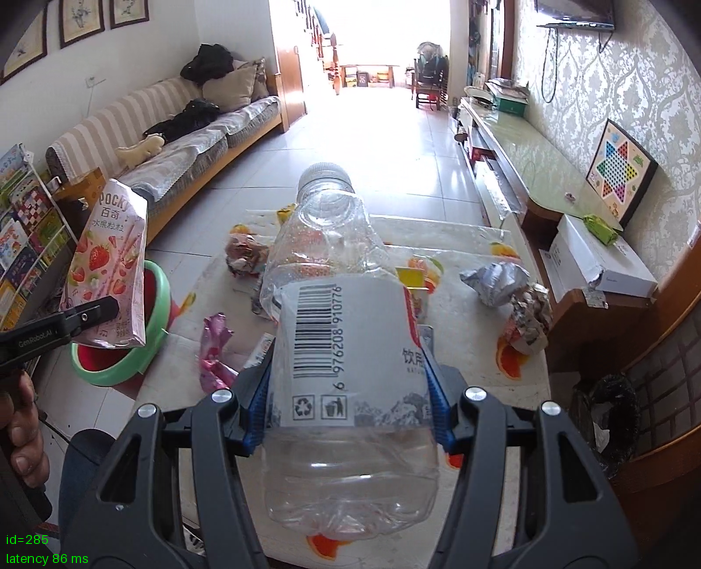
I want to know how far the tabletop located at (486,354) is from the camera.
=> It's 0.294 m away.
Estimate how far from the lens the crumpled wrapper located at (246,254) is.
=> Depth: 0.382 m.
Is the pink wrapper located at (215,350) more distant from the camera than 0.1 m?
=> yes
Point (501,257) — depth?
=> Depth: 0.402 m.
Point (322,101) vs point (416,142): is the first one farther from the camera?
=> yes
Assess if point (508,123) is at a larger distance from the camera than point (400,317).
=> yes
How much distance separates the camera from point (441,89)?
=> It's about 2.497 m away.
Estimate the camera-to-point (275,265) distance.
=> The camera is 0.106 m from point (275,265).
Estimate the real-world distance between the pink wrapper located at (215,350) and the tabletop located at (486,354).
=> That's roughly 0.321 m.
